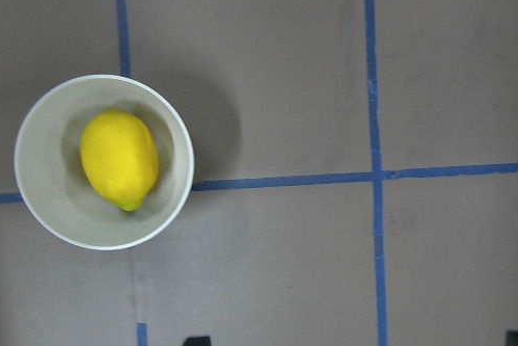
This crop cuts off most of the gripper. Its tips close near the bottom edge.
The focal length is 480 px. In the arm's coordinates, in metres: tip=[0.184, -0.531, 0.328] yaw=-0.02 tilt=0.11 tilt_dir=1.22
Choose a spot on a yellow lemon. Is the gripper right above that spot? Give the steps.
Yellow lemon: pixel (117, 149)
Spot straight below the gripper: (321, 226)
Error right in the picture ~ -0.179 m
Error up in the picture ~ 0.080 m
Picture right, in the arm's axes = (cos(yaw), sin(yaw)) = (cos(-0.02), sin(-0.02)) = (1.000, -0.020)
Picture up, in the arm's axes = (-sin(yaw), cos(yaw)) = (0.020, 1.000)
Move = error right * picture right + error up * picture up = -0.179 * (1.000, -0.020) + 0.080 * (0.020, 1.000) = (-0.177, 0.084) m
Target = tip + move = (0.184, -0.531) + (-0.177, 0.084) = (0.007, -0.447) m
Length of the move = sqrt((-0.177)**2 + 0.084**2) = 0.196 m
Lined up (within 0.02 m)? 0.196 >= 0.02, so no
